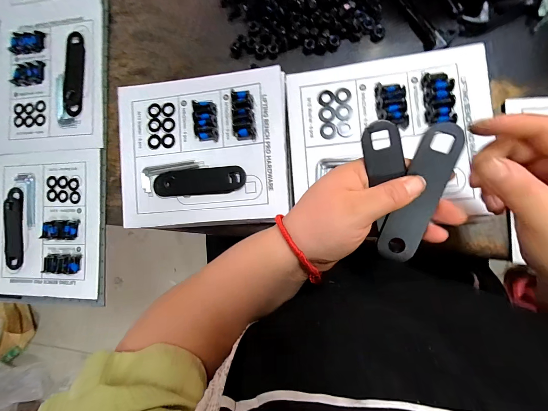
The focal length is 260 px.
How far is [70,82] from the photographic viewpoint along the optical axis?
399mm

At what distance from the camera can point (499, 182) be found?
0.172 metres

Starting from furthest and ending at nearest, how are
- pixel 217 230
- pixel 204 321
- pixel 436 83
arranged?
pixel 217 230, pixel 436 83, pixel 204 321

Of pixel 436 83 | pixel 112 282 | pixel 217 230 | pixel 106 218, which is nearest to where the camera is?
pixel 436 83

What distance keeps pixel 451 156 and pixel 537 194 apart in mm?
54

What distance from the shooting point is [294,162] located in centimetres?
31.5

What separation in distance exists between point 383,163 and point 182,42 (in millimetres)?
363

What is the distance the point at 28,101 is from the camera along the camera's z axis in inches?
16.29

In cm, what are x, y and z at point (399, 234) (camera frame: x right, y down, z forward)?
(10.2, 2.4, 20.8)

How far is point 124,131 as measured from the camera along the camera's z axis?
35.0cm

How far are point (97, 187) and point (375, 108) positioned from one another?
1.330ft

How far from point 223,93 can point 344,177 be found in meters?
0.219

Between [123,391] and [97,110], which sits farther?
[97,110]

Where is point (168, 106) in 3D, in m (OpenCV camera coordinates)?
(-0.143, -0.133, 0.345)

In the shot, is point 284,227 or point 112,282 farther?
point 112,282

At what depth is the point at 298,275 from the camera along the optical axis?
216 mm

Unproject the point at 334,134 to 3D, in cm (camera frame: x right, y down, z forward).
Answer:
(7.3, -8.6, 31.1)

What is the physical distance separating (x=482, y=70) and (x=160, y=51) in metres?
0.427

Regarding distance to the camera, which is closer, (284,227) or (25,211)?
(284,227)

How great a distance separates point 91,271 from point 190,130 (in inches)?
10.17

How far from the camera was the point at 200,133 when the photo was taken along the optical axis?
329 millimetres

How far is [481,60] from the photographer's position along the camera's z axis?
0.286m

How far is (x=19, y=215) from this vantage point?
40.8 centimetres
